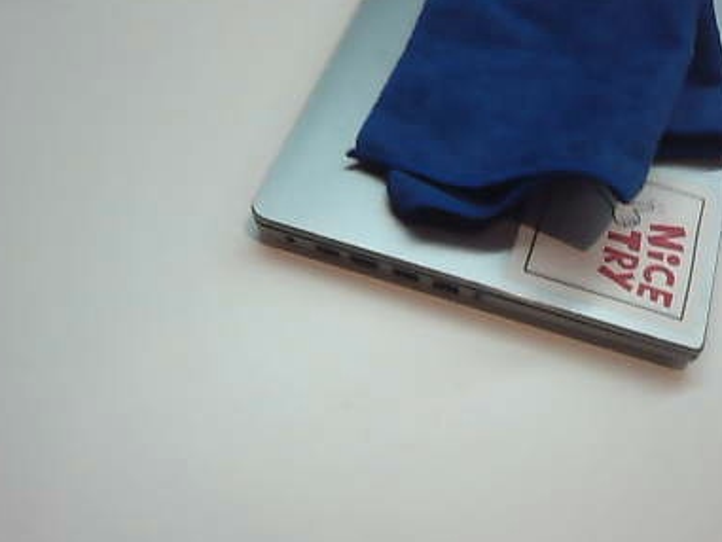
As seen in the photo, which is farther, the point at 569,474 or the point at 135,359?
the point at 135,359

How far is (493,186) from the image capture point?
16.34 inches

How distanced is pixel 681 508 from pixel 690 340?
7.6 cm

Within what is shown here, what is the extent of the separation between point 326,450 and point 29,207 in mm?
210

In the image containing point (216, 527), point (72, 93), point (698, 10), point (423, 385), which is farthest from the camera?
point (72, 93)

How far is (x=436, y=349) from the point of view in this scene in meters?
0.413

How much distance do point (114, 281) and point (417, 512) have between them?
0.620 ft

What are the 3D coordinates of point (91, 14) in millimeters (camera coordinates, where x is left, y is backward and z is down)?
(168, -544, -161)

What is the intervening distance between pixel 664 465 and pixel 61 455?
0.874ft

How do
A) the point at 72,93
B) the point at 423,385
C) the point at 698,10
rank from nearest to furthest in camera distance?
the point at 423,385, the point at 698,10, the point at 72,93

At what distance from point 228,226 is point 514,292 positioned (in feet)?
0.504

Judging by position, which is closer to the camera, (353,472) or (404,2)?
(353,472)

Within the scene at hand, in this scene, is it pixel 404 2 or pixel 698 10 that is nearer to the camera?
pixel 698 10

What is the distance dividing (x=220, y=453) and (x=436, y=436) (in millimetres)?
97

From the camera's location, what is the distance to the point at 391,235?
42.5 cm

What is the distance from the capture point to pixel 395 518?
1.205 ft

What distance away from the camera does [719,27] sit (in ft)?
1.551

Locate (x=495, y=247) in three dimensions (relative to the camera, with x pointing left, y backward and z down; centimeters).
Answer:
(-6.6, -42.2, -1.2)

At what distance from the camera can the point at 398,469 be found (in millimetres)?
380

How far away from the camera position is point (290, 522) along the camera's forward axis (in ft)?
1.205

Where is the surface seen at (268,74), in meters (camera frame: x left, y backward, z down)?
(0.055, -0.515, -0.117)

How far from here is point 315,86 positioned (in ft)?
1.580

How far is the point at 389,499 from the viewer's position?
0.372 m
